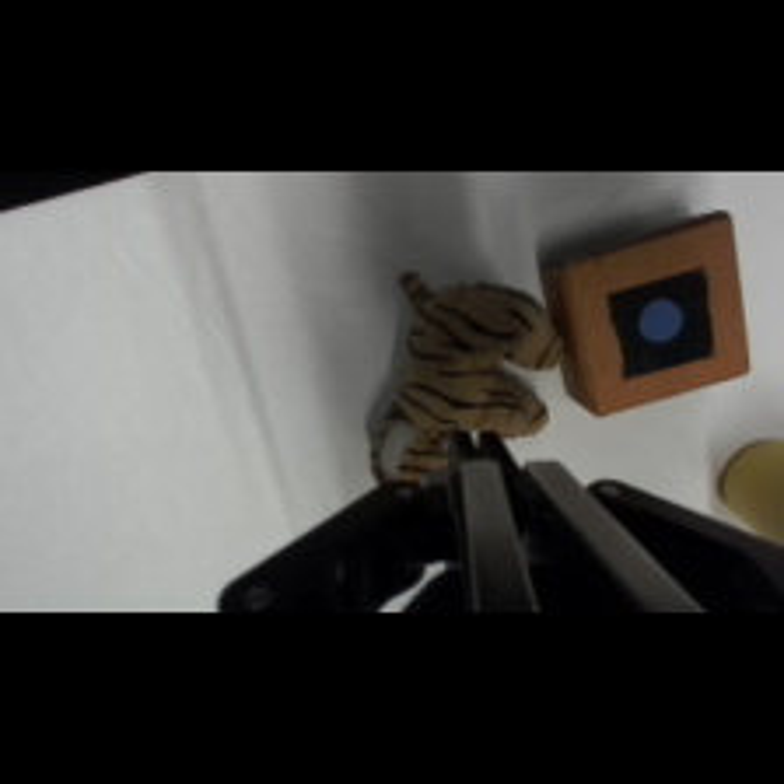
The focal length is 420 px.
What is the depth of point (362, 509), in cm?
10.4
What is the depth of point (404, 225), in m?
0.254
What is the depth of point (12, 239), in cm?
25.7
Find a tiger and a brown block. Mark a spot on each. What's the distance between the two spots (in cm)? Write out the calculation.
Tiger: at (460, 376), depth ≈ 21.9 cm
Brown block: at (645, 313), depth ≈ 22.7 cm
Difference in the image plane ≈ 10.7 cm
Depth difference = 22.7 - 21.9 = 0.8 cm
Distance = √(difference in the image plane² + depth difference²) = √(10.7² + 0.8²) = 10.7 cm
